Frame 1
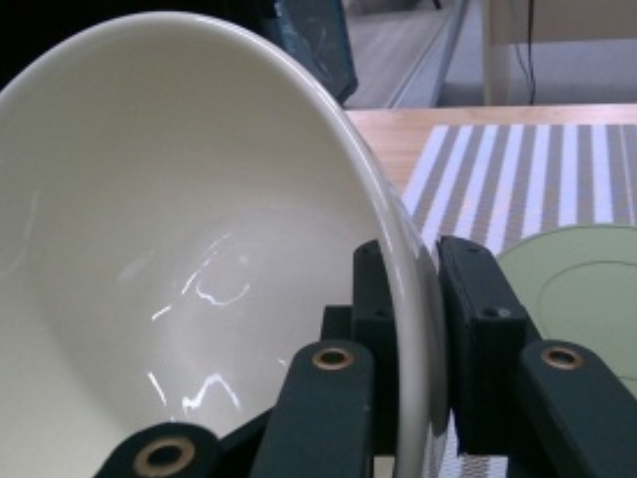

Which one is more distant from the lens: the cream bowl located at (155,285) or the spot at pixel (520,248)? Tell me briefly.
That's the spot at pixel (520,248).

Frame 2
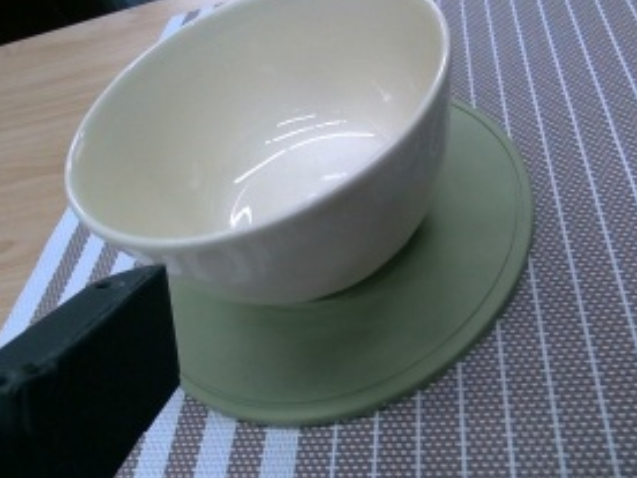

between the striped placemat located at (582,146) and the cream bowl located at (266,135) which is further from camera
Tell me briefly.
The cream bowl.

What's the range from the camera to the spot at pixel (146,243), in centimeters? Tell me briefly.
The camera is 12 cm from the spot at pixel (146,243).

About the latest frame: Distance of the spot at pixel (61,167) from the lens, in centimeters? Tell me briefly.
The camera is 31 cm from the spot at pixel (61,167).

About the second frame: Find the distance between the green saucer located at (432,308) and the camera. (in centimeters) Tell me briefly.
It's 16 cm away.

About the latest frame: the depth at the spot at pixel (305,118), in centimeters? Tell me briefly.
Approximately 21 cm.

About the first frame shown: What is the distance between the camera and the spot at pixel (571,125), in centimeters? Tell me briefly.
About 42 cm from the camera.

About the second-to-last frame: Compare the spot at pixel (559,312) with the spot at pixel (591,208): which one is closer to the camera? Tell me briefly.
The spot at pixel (559,312).

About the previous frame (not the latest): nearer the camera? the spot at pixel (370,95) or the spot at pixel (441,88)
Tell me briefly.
The spot at pixel (441,88), it seems.

